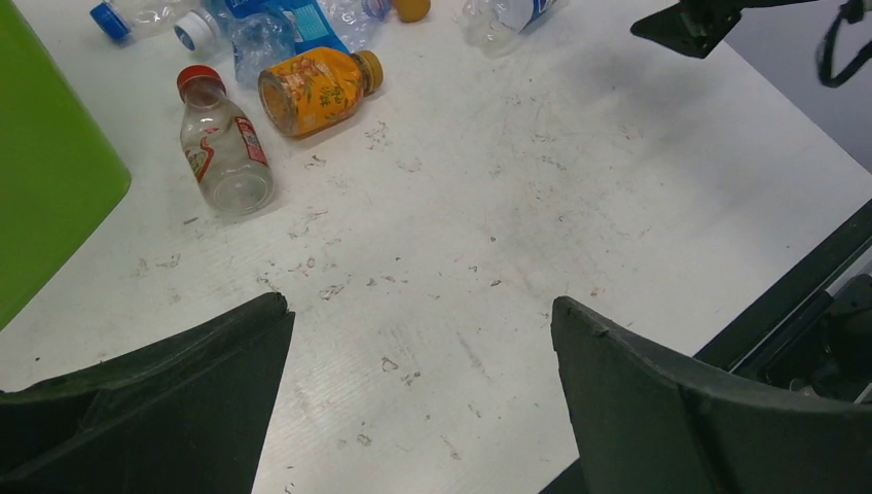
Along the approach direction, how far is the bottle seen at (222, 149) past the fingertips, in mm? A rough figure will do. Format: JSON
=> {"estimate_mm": 208}
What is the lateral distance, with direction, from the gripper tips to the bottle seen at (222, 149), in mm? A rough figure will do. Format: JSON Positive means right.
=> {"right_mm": -168}
